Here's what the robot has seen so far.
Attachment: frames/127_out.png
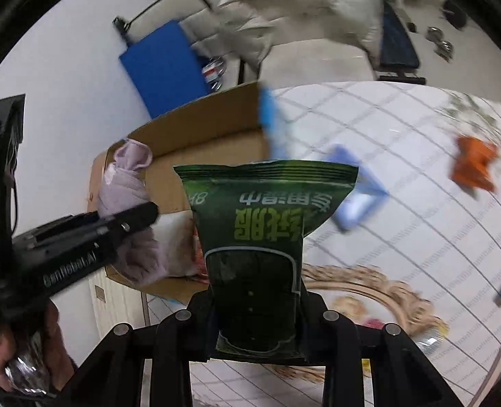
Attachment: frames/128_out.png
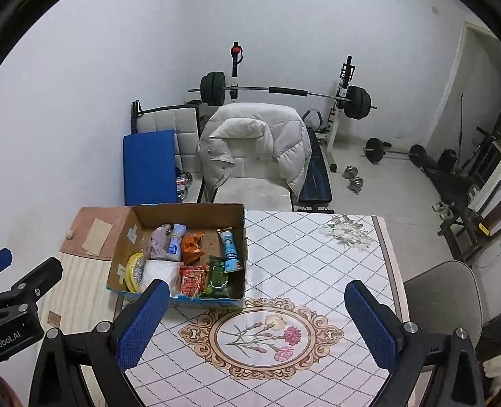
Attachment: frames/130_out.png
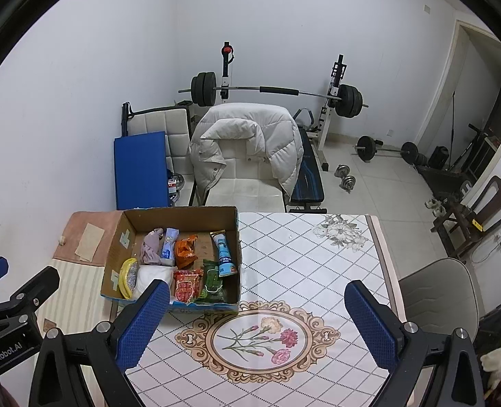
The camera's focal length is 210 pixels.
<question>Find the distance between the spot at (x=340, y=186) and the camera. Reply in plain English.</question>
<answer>In camera coordinates, the spot at (x=340, y=186) has a depth of 181.9 centimetres.</answer>
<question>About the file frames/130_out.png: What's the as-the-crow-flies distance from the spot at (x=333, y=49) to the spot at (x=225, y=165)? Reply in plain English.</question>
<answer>As the crow flies, the spot at (x=333, y=49) to the spot at (x=225, y=165) is 164.5 centimetres.</answer>
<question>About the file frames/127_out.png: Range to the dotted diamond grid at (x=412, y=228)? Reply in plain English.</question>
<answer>Relative to the camera, the dotted diamond grid at (x=412, y=228) sits at a depth of 21.7 centimetres.</answer>
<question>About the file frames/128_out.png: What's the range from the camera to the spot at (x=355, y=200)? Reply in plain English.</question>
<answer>Looking through the camera, the spot at (x=355, y=200) is about 168.8 centimetres away.</answer>
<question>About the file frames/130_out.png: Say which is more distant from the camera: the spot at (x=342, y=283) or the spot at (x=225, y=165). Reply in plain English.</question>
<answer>Looking at the spot at (x=342, y=283) and the spot at (x=225, y=165), the one further back is the spot at (x=225, y=165).</answer>
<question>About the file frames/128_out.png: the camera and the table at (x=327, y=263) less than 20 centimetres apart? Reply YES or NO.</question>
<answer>NO</answer>
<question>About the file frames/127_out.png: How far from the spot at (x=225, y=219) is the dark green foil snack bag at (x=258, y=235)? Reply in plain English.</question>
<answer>The spot at (x=225, y=219) lies at a distance from the dark green foil snack bag at (x=258, y=235) of about 1.4 centimetres.</answer>
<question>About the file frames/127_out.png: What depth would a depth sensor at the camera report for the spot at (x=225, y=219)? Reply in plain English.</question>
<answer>Seen from the camera, the spot at (x=225, y=219) lies at a depth of 8.1 centimetres.</answer>
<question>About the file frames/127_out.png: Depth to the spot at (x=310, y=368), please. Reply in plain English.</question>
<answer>Relative to the camera, the spot at (x=310, y=368) sits at a depth of 24.6 centimetres.</answer>
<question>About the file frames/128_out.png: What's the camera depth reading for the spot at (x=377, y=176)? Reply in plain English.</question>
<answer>The distance from the camera to the spot at (x=377, y=176) is 192.9 centimetres.</answer>
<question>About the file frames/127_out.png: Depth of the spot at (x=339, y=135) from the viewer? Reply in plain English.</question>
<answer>The spot at (x=339, y=135) is at a depth of 27.2 centimetres.</answer>
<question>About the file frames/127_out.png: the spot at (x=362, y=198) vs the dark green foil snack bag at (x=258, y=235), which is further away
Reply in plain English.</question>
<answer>Between the spot at (x=362, y=198) and the dark green foil snack bag at (x=258, y=235), the one lying at greater depth is the spot at (x=362, y=198).</answer>
